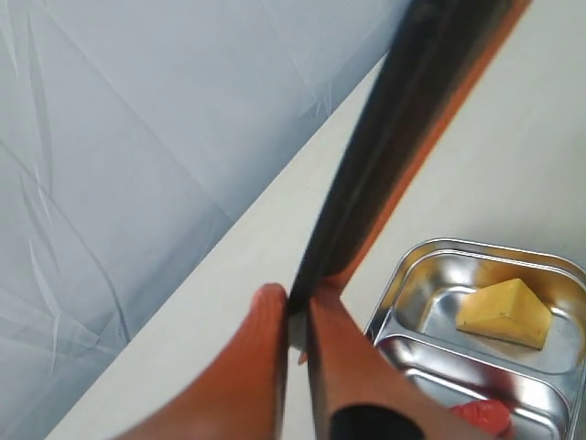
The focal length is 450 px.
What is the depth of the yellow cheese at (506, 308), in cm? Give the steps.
Actual span ~ 5.0 cm
Edges: (499, 338), (513, 279)
Apparent span = sqrt((513 - 499)**2 + (338 - 279)**2) = 61 px
Depth = focal length * actual span / apparent span = 450 * 5.0 / 61 = 36.9 cm
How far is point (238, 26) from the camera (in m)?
0.609
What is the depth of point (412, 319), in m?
0.403
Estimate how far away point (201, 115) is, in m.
0.607
